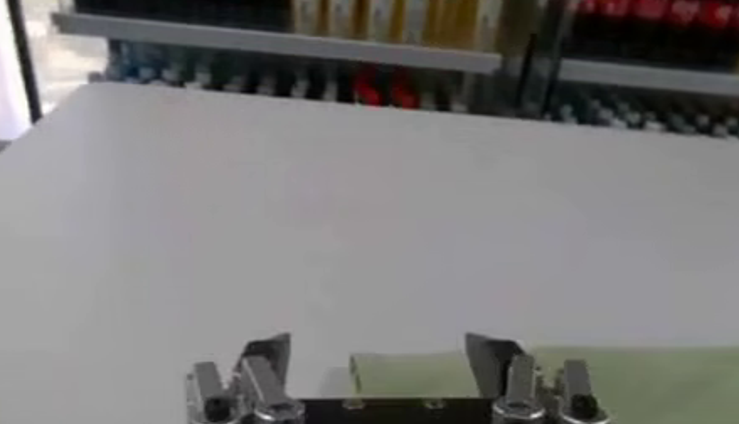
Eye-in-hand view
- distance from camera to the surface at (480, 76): 128.5 centimeters.
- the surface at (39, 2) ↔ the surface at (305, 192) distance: 146.6 centimeters.
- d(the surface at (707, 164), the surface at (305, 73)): 93.2 centimeters.
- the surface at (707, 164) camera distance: 61.0 centimeters.
